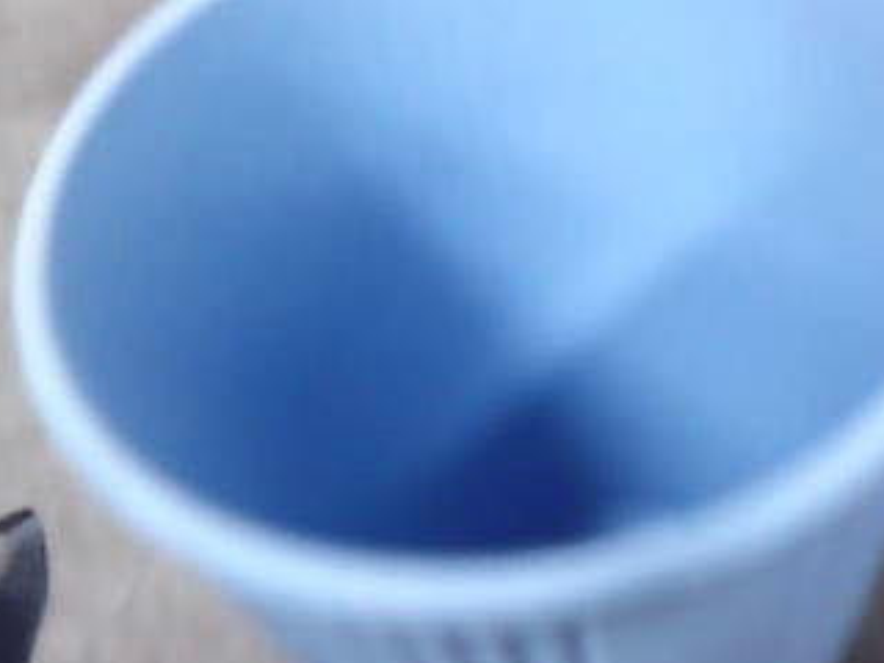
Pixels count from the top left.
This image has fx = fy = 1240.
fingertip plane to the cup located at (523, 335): 3 cm
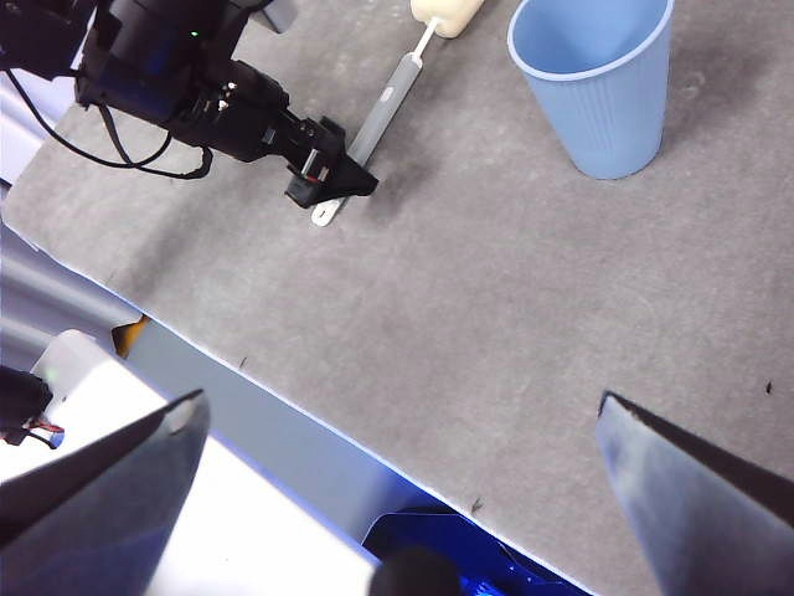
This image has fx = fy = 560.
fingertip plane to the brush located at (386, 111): 38 cm
